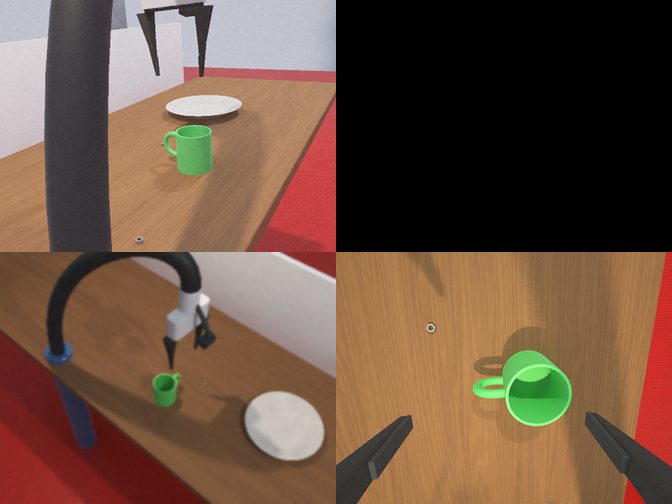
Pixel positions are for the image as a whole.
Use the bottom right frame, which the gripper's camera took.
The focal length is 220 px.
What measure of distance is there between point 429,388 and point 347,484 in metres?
0.233

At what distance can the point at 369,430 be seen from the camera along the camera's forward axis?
0.312m

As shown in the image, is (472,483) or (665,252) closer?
(665,252)

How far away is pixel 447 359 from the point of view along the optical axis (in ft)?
0.945

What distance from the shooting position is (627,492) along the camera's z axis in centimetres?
120.1

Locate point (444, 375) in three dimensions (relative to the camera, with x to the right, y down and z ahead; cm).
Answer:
(-8.0, -0.3, 29.5)

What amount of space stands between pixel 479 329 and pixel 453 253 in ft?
0.296

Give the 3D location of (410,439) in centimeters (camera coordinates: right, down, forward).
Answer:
(-13.7, 9.1, 32.1)

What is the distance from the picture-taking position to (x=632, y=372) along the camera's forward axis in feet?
1.013

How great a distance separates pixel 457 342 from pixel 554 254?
0.158 meters

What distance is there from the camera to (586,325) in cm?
28.5

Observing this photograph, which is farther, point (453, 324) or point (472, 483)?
point (472, 483)

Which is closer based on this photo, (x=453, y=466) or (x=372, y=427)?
(x=372, y=427)

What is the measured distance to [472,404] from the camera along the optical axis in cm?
31.0

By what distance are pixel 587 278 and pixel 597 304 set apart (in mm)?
34

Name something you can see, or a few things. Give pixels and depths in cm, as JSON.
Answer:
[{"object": "nut", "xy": [428, 328], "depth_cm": 27.2}, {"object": "mug", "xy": [530, 389], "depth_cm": 30.3}]

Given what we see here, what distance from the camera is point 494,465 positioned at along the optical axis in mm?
343

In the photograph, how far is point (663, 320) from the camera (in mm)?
925
